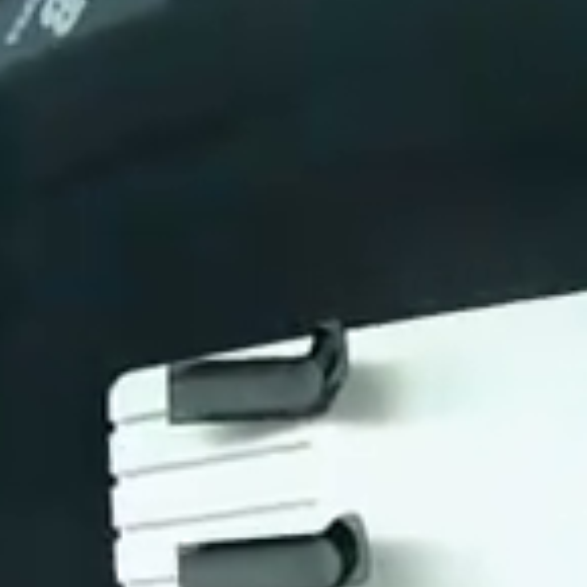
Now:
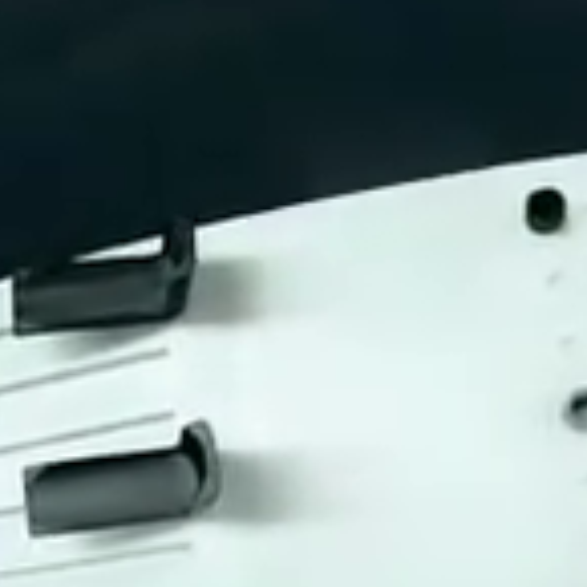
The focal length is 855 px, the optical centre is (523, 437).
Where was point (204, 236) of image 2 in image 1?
[351, 342]
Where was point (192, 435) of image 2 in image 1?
[343, 525]
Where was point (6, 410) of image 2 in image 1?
[153, 489]
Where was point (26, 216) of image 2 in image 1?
[165, 305]
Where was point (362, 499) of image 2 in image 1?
[490, 585]
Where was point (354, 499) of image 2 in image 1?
[482, 584]
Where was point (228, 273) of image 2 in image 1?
[369, 376]
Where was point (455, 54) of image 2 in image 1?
[572, 178]
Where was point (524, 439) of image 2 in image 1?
out of view
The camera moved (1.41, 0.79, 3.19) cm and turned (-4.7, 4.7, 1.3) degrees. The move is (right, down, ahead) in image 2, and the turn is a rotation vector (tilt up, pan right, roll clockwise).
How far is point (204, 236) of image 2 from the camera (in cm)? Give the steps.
Same point in image 1: (351, 342)
Lens distortion: too large to triangulate
Estimated depth: about 25.0 cm
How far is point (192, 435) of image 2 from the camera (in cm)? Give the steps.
Same point in image 1: (343, 525)
Lens distortion: too large to triangulate
Estimated depth: about 21.1 cm
